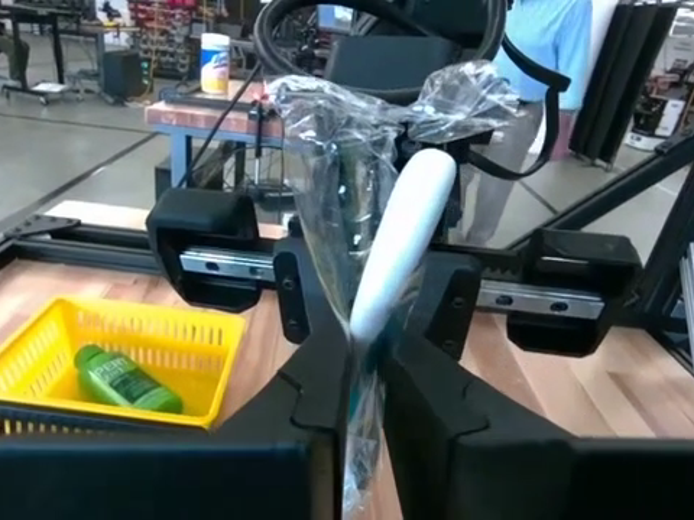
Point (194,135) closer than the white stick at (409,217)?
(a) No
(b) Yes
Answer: (a) No
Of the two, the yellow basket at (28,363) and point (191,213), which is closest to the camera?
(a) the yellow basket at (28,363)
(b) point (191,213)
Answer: (b) point (191,213)
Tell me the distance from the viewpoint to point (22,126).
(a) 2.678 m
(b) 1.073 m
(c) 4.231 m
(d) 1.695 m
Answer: (c) 4.231 m
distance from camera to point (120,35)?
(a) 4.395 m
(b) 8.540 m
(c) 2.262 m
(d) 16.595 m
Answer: (a) 4.395 m
